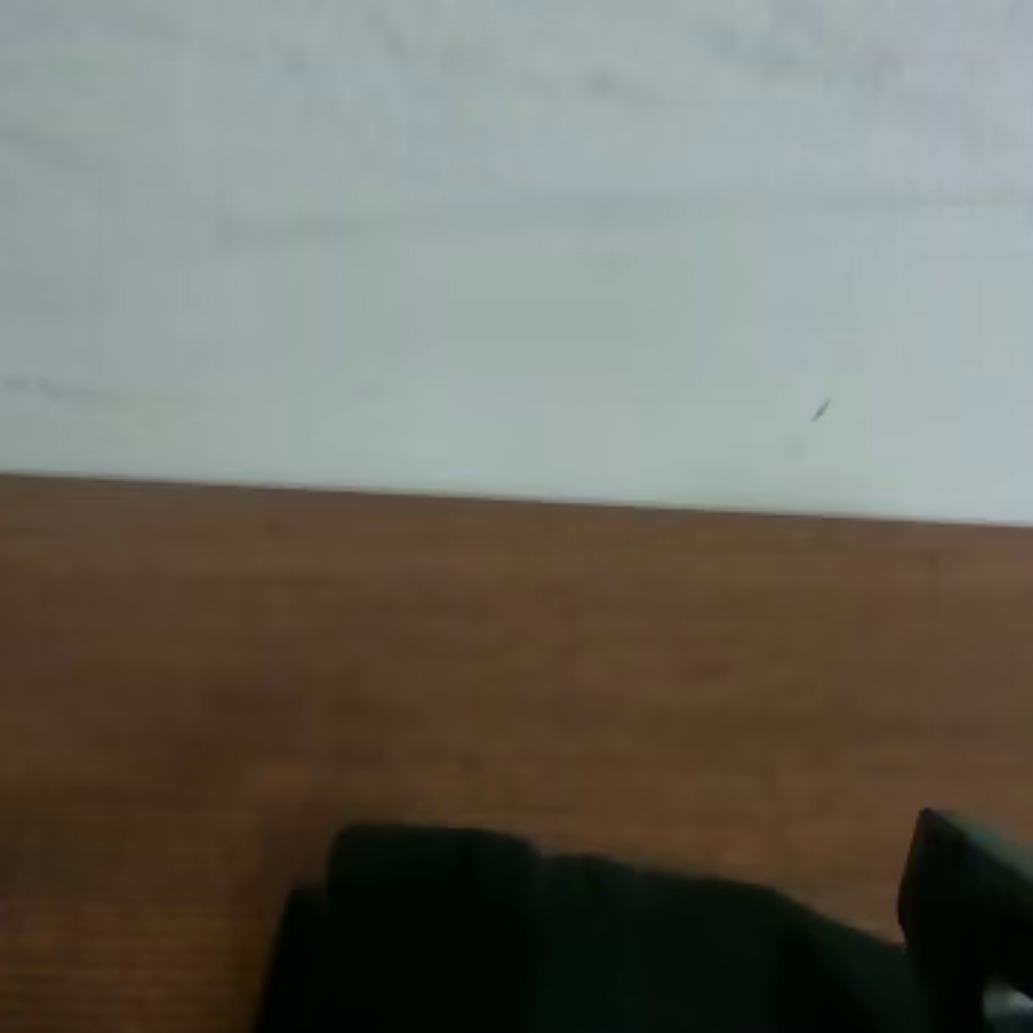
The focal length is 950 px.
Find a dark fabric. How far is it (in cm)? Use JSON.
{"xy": [463, 946], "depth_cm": 16.5}
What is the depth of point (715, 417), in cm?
24.8
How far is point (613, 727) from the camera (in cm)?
21.0
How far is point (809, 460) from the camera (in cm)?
26.2
